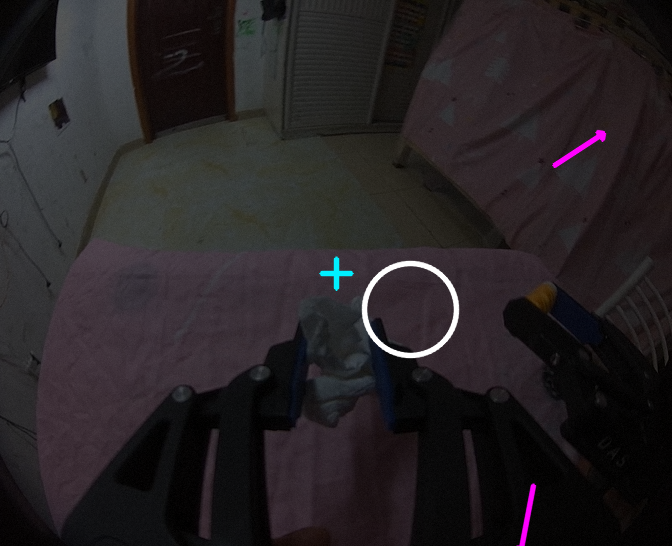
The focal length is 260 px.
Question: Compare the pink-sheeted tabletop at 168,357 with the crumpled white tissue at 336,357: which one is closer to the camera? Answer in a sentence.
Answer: Between the pink-sheeted tabletop at 168,357 and the crumpled white tissue at 336,357, the one that comes first in depth is the crumpled white tissue.

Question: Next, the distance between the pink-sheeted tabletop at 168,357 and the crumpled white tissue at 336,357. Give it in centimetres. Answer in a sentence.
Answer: A straight line from the pink-sheeted tabletop at 168,357 to the crumpled white tissue at 336,357 would be 13.2 centimetres long.

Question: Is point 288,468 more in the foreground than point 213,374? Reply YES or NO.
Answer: YES

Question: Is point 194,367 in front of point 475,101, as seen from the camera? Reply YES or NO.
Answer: YES

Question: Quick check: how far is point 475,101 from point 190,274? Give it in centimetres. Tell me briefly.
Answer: Point 475,101 and point 190,274 sit about 148.9 centimetres from each other.

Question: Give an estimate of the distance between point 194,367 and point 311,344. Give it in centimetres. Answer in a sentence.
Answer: The actual distance between point 194,367 and point 311,344 is close to 11.0 centimetres.

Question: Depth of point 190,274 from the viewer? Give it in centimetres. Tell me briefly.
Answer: Point 190,274 lies at roughly 19.2 centimetres from the camera.

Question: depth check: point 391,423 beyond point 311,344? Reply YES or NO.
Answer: NO

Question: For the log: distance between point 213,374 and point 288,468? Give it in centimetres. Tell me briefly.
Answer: The distance separating point 213,374 and point 288,468 is roughly 8.0 centimetres.

